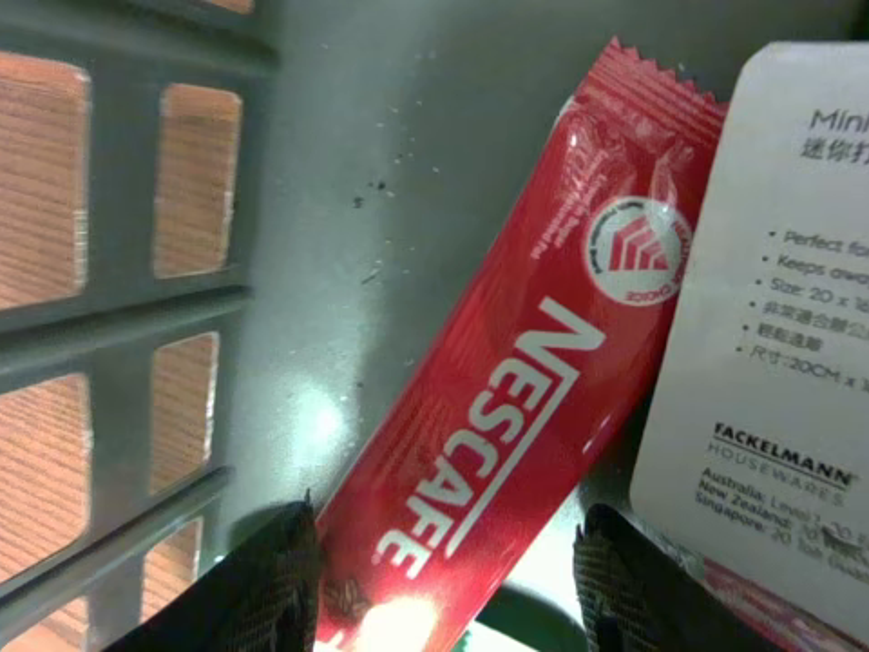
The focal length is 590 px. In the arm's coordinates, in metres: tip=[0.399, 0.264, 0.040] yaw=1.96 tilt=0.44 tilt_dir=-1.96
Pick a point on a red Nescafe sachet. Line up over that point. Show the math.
Red Nescafe sachet: pixel (534, 345)
Spot straight below the gripper: (442, 529)
Error right in the image ≈ 0.016 m
Error up in the image ≈ 0.033 m
Image right, in the arm's axes = (cos(yaw), sin(yaw)) = (cos(1.96), sin(1.96)) = (-0.379, 0.925)
Image up, in the arm's axes = (-sin(yaw), cos(yaw)) = (-0.925, -0.379)
Move = error right × image right + error up × image up = 0.016 × (-0.379, 0.925) + 0.033 × (-0.925, -0.379) = (-0.037, 0.002) m
Target = tip + move = (0.399, 0.264) + (-0.037, 0.002) = (0.362, 0.266) m
Distance to move = √((-0.037)² + 0.002²) = 0.037 m
Lined up to begin with (within 0.02 m)? 0.037 ≥ 0.02, so no
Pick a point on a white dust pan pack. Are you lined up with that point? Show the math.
White dust pan pack: pixel (842, 272)
Spot straight below the gripper: (442, 529)
Error right in the image ≈ 0.048 m
Error up in the image ≈ 0.044 m
Image right, in the arm's axes = (cos(yaw), sin(yaw)) = (cos(1.96), sin(1.96)) = (-0.379, 0.925)
Image up, in the arm's axes = (-sin(yaw), cos(yaw)) = (-0.925, -0.379)
Move = error right × image right + error up × image up = 0.048 × (-0.379, 0.925) + 0.044 × (-0.925, -0.379) = (-0.059, 0.028) m
Target = tip + move = (0.399, 0.264) + (-0.059, 0.028) = (0.340, 0.292) m
Distance to move = √((-0.059)² + 0.028²) = 0.065 m
Lined up (within 0.02 m)? 0.065 ≥ 0.02, so no
